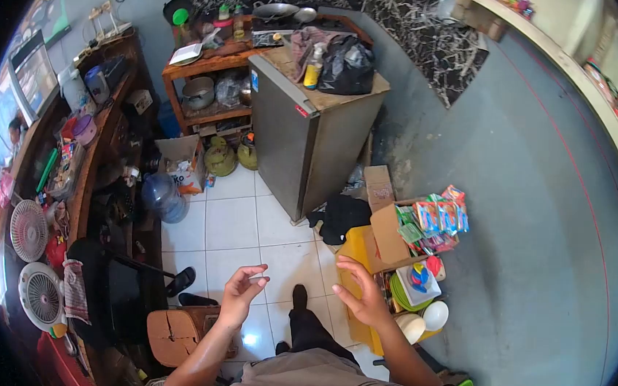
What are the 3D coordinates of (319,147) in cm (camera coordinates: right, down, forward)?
(4.5, -20.1, 97.5)

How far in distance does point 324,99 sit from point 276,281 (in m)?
1.219

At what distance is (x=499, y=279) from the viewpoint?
2.078 feet

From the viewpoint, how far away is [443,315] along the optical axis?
34.16 inches

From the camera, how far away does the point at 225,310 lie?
1.168 ft

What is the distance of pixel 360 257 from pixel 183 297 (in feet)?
4.041

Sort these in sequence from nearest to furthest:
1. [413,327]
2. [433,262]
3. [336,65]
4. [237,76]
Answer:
[336,65], [413,327], [433,262], [237,76]

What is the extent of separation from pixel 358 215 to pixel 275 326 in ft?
3.309

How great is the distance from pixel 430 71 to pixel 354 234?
995 mm

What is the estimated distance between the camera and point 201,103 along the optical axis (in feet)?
4.705

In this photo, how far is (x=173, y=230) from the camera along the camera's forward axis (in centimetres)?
154.4

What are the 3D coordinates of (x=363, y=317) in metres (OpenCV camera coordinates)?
(0.094, 0.221, 0.347)

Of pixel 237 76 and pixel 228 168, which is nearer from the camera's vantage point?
pixel 237 76

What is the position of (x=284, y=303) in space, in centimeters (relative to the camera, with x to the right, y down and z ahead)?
(-16.9, 73.3, 136.2)

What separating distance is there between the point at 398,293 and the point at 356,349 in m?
0.731

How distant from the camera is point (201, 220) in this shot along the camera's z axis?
162.3 centimetres

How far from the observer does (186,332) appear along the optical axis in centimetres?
76.7

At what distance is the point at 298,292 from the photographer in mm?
1408

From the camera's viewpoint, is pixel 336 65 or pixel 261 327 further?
pixel 261 327

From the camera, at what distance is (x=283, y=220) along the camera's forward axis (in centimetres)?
171.1

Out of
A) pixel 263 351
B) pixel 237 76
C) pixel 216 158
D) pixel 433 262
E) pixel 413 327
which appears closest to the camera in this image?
pixel 413 327

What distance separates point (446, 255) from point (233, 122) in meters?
1.709

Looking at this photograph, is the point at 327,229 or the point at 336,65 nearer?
the point at 336,65
